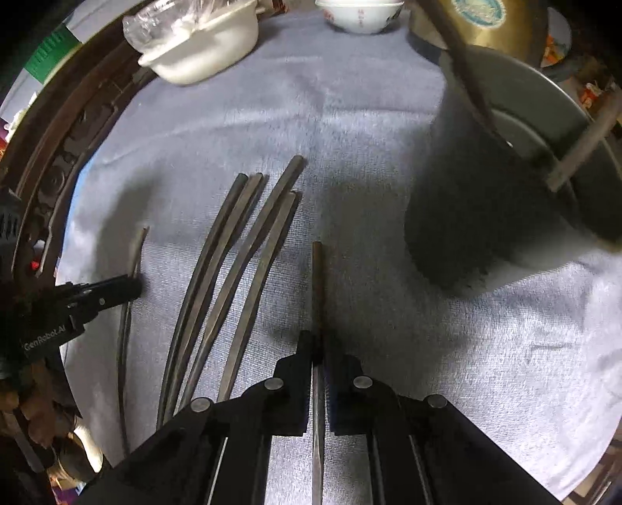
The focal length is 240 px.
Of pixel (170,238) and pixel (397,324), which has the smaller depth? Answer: pixel (397,324)
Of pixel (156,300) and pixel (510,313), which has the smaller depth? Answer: pixel (510,313)
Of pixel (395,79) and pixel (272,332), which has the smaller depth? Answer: pixel (272,332)
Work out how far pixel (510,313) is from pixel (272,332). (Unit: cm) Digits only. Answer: 14
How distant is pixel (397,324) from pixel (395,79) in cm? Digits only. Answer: 21
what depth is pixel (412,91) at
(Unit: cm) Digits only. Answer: 15
